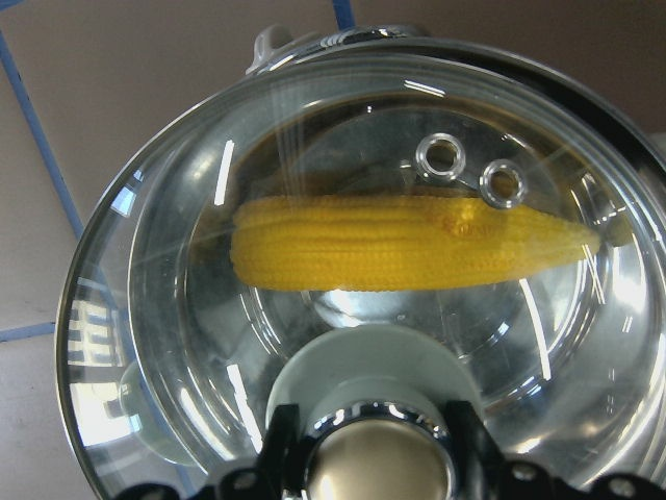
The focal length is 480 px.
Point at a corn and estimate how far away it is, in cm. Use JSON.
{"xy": [373, 244], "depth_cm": 22.3}
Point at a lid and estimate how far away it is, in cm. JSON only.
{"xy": [435, 188], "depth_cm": 22.6}
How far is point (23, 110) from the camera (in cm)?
35.2
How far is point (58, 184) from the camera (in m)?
0.36
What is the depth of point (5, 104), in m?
0.35
